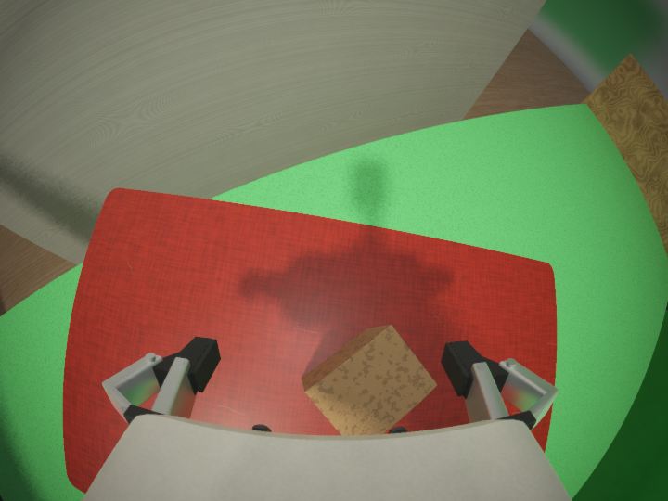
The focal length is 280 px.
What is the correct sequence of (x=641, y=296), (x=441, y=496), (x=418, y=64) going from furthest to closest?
1. (x=418, y=64)
2. (x=641, y=296)
3. (x=441, y=496)

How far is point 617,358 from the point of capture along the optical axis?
0.26 metres

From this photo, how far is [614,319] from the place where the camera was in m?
0.28

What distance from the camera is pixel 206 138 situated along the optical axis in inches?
21.41

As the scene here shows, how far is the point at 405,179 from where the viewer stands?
28.5 centimetres

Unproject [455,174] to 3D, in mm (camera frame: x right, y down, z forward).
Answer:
(141, -88, 299)

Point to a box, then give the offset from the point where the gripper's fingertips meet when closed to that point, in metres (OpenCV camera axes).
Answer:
(368, 383), offset (0.022, 0.033, 0.037)

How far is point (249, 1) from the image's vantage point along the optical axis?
30.0 centimetres

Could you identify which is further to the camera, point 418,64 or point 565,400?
point 418,64

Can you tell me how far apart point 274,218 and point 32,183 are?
564 millimetres

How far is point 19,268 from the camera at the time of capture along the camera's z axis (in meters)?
0.73

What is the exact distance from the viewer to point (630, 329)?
0.936ft

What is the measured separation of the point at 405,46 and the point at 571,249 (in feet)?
1.84

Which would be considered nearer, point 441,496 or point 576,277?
point 441,496

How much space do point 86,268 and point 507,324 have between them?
434mm

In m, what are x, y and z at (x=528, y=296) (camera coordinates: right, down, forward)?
(0.222, 0.052, 0.265)

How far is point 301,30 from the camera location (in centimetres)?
39.8

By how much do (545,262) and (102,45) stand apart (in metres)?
0.68
